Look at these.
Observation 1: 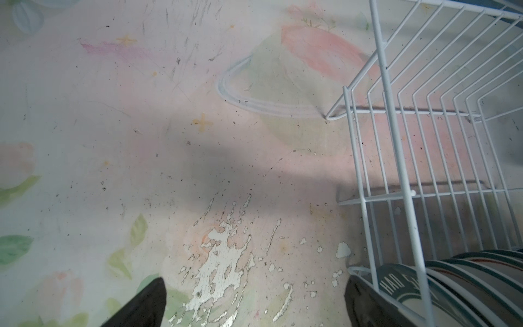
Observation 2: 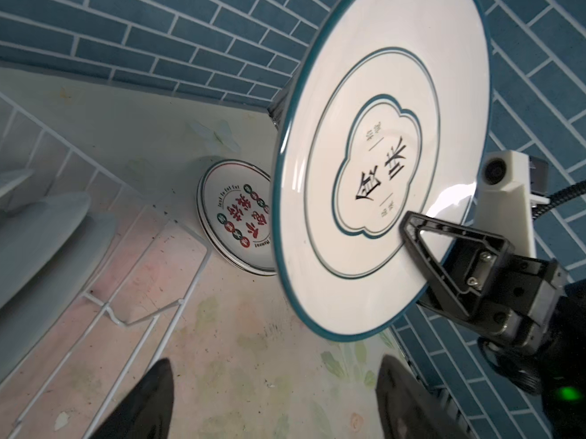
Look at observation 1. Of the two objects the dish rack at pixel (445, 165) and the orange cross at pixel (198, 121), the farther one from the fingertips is the dish rack.
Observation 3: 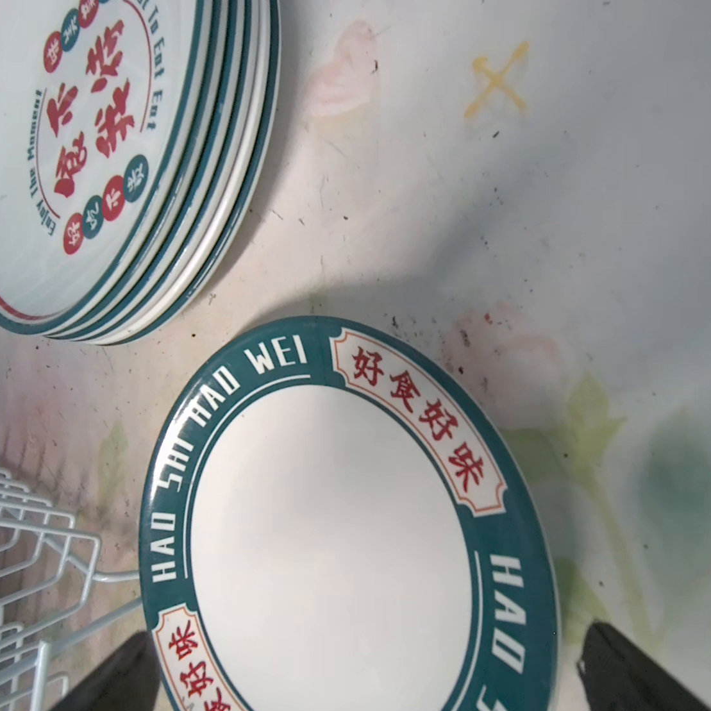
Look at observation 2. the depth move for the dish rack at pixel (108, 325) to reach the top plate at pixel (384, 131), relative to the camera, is closer
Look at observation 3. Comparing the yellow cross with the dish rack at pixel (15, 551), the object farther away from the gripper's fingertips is the dish rack.
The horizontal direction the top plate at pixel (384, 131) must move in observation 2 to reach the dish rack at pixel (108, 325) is left.
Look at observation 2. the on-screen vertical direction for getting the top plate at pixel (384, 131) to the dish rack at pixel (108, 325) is down
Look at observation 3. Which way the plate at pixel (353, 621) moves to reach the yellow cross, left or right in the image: right.
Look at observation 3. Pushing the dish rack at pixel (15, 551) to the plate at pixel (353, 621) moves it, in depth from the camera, closer
